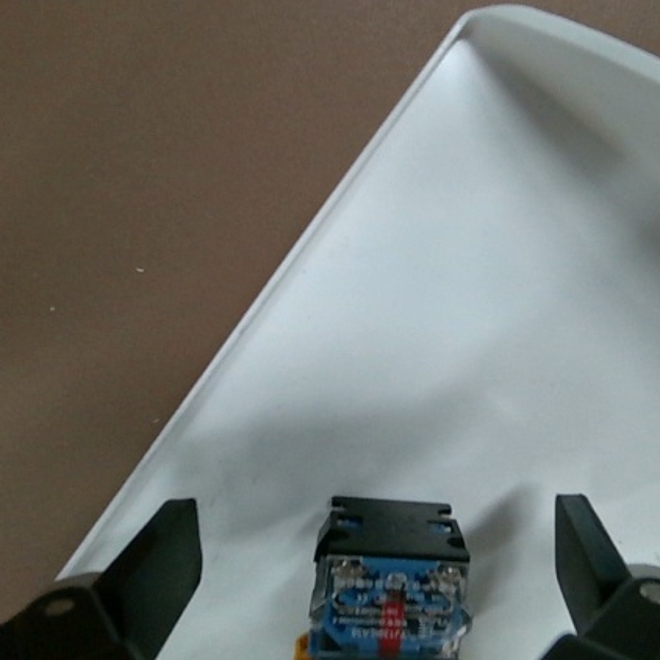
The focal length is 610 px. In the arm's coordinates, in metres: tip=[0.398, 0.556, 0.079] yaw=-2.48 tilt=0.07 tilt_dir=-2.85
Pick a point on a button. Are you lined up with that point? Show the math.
Button: pixel (390, 574)
Spot straight below the gripper: (376, 507)
Error right in the picture ≈ 0.003 m
Error up in the picture ≈ -0.003 m
Picture right, in the arm's axes = (cos(yaw), sin(yaw)) = (cos(-2.48), sin(-2.48)) = (-0.789, -0.614)
Picture up, in the arm's axes = (-sin(yaw), cos(yaw)) = (0.614, -0.789)
Move = error right * picture right + error up * picture up = 0.003 * (-0.789, -0.614) + (-0.003) * (0.614, -0.789) = (-0.004, 0.001) m
Target = tip + move = (0.398, 0.556) + (-0.004, 0.001) = (0.394, 0.557) m
Distance to move = sqrt((-0.004)^2 + 0.001^2) = 0.004 m
Lined up (within 0.02 m)? 0.004 < 0.02, so yes
